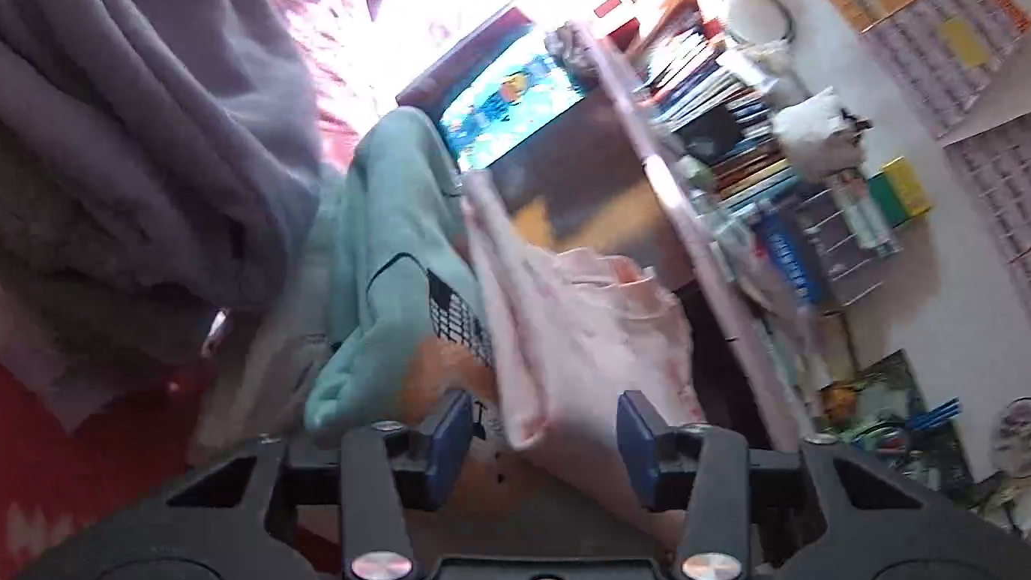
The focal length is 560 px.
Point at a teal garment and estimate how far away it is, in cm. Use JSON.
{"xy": [401, 286], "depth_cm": 16.5}
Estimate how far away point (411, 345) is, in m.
0.154
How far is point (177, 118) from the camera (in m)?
0.132
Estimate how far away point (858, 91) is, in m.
1.191
